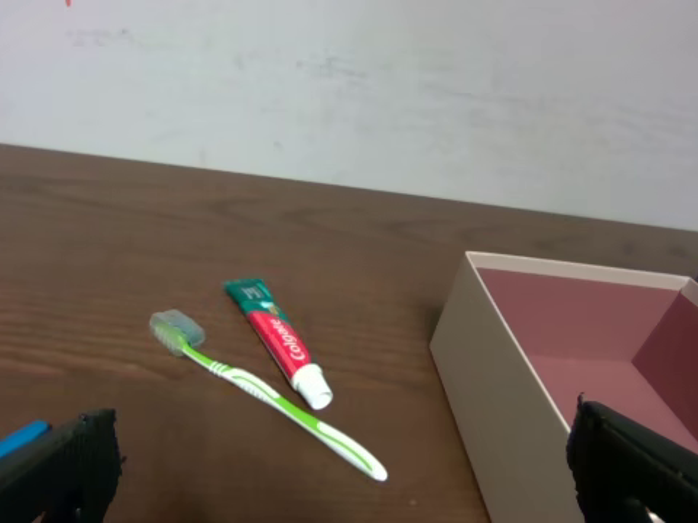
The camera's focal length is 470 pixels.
Let me know the depth of the point at (x=649, y=281).
365mm.

Let me know the depth of the point at (x=179, y=146).
567mm.

Let me know the depth of the point at (x=128, y=108).
536mm.

Let me know the depth of the point at (x=293, y=228).
503mm.

Let me know the depth of the point at (x=656, y=230).
706mm.

Let me know the depth of the point at (x=652, y=307).
377mm.

